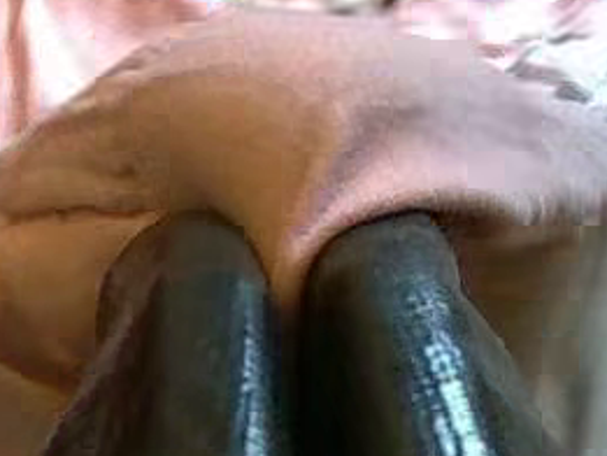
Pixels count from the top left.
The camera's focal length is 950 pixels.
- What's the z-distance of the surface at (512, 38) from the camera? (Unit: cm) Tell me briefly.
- Estimated at 61.7 centimeters.
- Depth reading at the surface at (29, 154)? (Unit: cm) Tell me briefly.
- 11.2 centimeters, roughly.
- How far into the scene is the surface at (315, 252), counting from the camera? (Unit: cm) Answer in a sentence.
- Its depth is about 7.6 centimeters.
